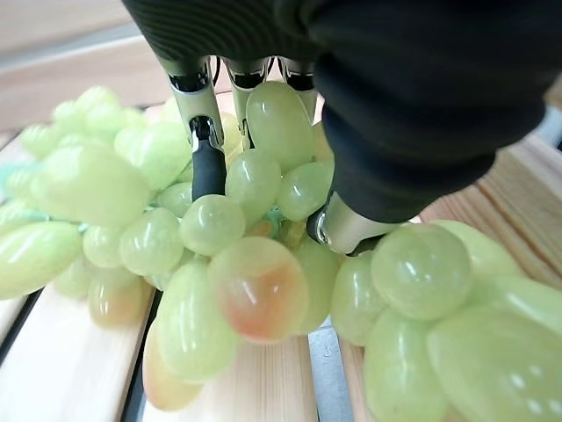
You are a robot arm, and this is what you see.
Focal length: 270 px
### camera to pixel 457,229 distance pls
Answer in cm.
13.1 cm

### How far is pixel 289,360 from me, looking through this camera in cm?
13.7 cm

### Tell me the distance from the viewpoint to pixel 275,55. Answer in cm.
8.2 cm

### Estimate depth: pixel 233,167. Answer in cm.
11.4 cm

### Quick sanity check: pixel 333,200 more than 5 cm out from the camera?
Yes

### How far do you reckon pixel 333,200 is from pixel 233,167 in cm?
4.8 cm

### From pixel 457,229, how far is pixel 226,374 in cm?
13.2 cm

